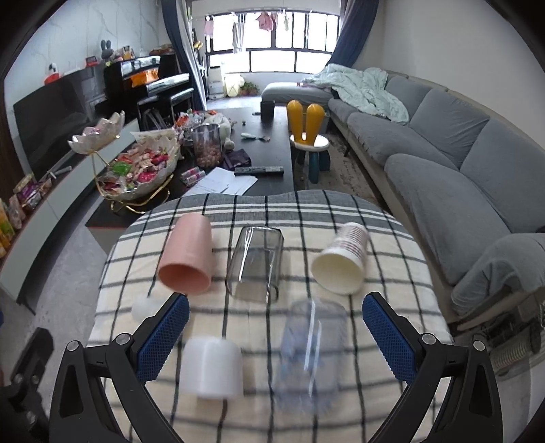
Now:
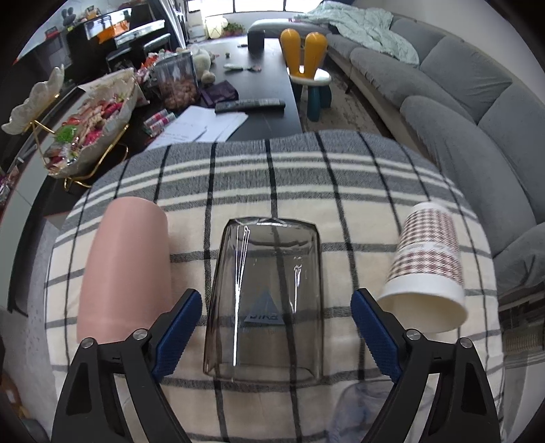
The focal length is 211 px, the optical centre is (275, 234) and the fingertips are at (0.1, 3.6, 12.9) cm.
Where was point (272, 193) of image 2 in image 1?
[266, 223]
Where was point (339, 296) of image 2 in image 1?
[296, 271]
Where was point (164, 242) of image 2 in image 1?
[210, 240]
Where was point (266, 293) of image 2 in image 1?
[256, 267]
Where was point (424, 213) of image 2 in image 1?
[346, 226]
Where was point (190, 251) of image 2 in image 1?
[221, 247]
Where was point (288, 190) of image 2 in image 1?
[274, 222]
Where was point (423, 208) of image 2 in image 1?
[347, 225]
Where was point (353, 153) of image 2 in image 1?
[316, 203]
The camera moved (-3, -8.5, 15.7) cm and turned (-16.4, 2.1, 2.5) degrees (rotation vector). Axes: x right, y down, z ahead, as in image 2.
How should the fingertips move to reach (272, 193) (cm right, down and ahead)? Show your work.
Match in image 1: (266, 223)
Lens distortion: small
Corrected for the turn = (266, 223) rotated by (16.4, -2.1, -2.5) degrees = (256, 160)
Disparity in y = 160 - 193 = -33 px
Pixels from centre = 160 - 234 = -74 px
Depth = (focal length * move down - pixels from centre * move ahead) / disparity = (211 * (-8.5) - (-74) * 15.7) / (-33) = (-1793.5 - (-1161.8)) / (-33) = -631.7 / (-33) = 19.1 cm
Right of the camera = (x - centre x) * depth / focal length = (272 - 275) * 19.1 / 211 = -0.3 cm
Down from the camera = (y - centre y) * depth / focal length = (193 - 234) * 19.1 / 211 = -3.7 cm
From the fingertips = (right, down, depth) - fingertips = (-0.3, -3.7, 19.1) - (0.1, 3.6, 12.9) = (-0.4, -7.3, 6.2) cm
Between the fingers? no
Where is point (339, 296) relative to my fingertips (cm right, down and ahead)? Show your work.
Match in image 1: (296, 271)
Lens distortion: small
Corrected for the turn = (296, 271) rotated by (16.4, -2.1, -2.5) degrees = (288, 209)
Disparity in y = 209 - 296 = -87 px
Pixels from centre = 209 - 234 = -25 px
Depth = (focal length * move down - pixels from centre * move ahead) / disparity = (211 * (-8.5) - (-25) * 15.7) / (-87) = (-1793.5 - (-392.5)) / (-87) = -1401 / (-87) = 16.1 cm
Right of the camera: about 5.2 cm
Down from the camera: about 5.0 cm
From the fingertips = (right, down, depth) - fingertips = (5.2, 5.0, 16.1) - (0.1, 3.6, 12.9) = (5.1, 1.4, 3.2) cm
Between the fingers? no
